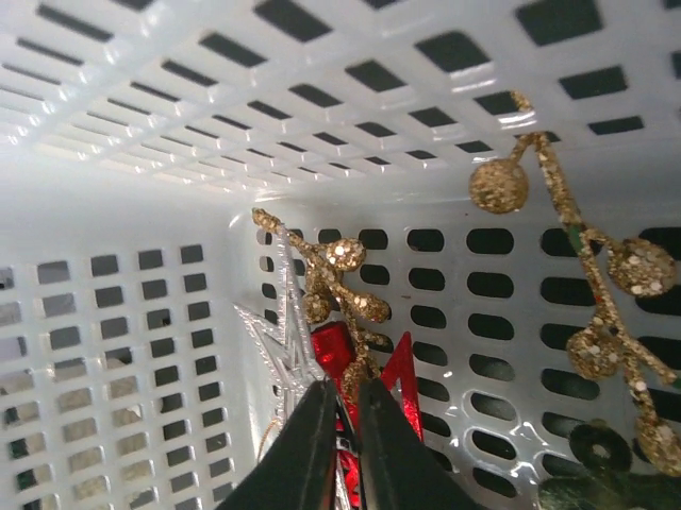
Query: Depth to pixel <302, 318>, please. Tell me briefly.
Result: Looking through the camera, pixel <302, 318> is about 10.5 centimetres away.
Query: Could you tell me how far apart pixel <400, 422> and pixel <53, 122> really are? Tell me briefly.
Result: The segment joining pixel <400, 422> and pixel <53, 122> has a length of 8.8 centimetres.
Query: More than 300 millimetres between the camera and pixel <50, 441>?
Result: No.
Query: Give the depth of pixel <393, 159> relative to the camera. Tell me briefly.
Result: Relative to the camera, pixel <393, 159> sits at a depth of 8.3 centimetres.
